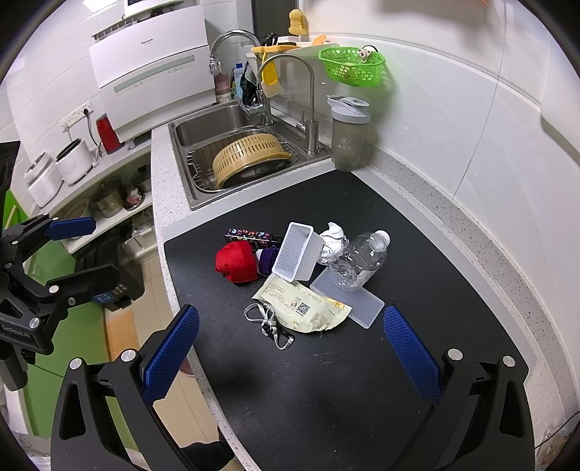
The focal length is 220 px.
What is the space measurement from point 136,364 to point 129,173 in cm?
157.6

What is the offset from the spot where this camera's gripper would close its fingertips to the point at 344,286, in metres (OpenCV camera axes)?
(0.072, 0.020, 0.172)

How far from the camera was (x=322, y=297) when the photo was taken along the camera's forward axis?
304 mm

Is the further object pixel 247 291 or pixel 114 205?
pixel 114 205

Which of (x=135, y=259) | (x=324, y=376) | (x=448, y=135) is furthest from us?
(x=135, y=259)

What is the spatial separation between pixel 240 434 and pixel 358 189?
50.1cm

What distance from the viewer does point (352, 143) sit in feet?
1.455

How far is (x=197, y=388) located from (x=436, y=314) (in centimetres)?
112.4

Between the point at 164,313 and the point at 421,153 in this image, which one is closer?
the point at 421,153

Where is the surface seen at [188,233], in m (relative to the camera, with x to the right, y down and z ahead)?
(-0.205, -0.026, 0.410)

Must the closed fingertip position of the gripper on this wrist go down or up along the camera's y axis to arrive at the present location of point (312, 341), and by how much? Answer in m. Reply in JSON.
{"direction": "down", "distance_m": 0.094}

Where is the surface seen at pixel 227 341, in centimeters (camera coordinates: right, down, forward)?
(-9.0, 13.5, 28.5)

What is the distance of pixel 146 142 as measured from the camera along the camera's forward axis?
885 millimetres

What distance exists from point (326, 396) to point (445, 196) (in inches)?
16.63

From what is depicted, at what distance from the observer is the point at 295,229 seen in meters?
0.334

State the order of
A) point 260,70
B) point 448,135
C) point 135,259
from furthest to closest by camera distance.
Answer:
1. point 135,259
2. point 260,70
3. point 448,135

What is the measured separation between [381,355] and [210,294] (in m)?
0.272

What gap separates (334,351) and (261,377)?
0.104m

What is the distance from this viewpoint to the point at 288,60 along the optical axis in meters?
0.583

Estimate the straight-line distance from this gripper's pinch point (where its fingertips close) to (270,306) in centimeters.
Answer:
17.2

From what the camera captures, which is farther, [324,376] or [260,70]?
[260,70]

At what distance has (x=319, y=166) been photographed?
52.8 centimetres

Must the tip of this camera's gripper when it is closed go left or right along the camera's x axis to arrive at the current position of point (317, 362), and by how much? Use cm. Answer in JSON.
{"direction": "right", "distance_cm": 3.4}

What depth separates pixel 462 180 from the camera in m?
0.325

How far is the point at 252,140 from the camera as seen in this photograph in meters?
0.466

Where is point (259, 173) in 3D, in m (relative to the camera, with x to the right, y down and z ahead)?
(-0.076, -0.172, 0.502)

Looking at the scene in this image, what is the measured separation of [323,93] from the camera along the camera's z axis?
0.550 m
